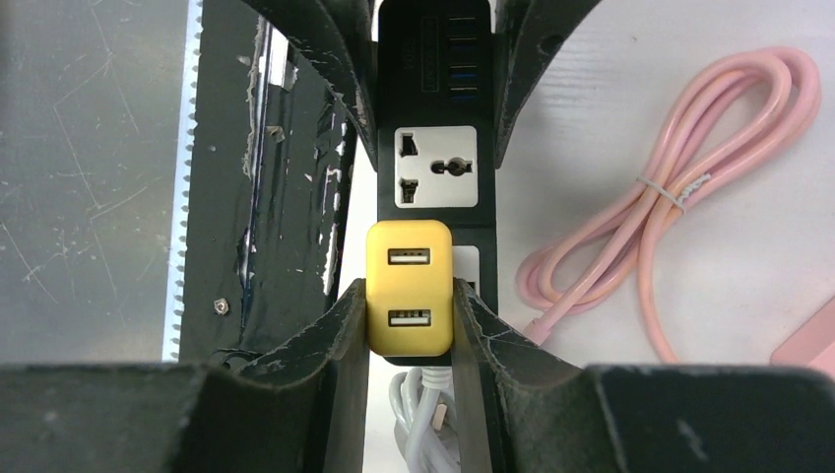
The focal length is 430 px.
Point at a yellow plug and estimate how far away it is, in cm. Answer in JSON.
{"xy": [410, 243], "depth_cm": 12.7}
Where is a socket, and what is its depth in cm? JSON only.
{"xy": [436, 160], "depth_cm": 17.4}
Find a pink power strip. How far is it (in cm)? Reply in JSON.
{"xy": [807, 349], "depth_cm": 20.1}
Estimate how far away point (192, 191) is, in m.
0.297
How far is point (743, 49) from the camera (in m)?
0.215
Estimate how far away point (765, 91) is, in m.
0.210
